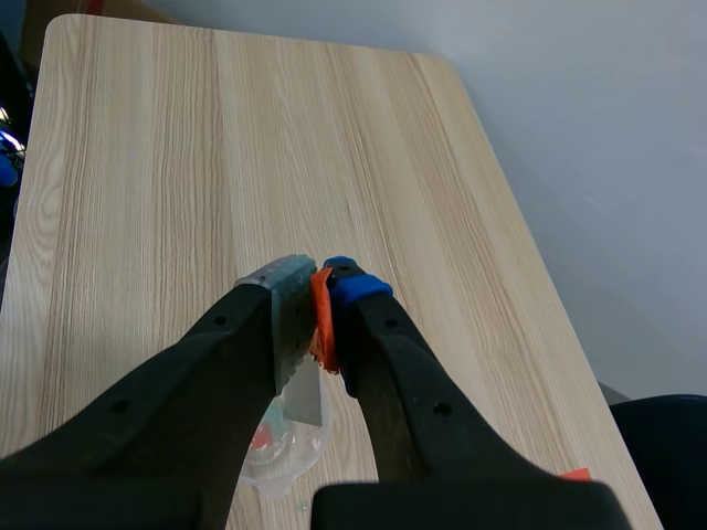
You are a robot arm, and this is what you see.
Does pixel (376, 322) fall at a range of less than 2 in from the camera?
No.
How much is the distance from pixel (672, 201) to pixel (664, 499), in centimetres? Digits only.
54.1
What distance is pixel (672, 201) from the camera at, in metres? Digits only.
0.796
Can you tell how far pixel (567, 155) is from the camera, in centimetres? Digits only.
81.4
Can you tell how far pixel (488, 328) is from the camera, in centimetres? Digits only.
51.3
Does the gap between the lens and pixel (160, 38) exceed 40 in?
No.
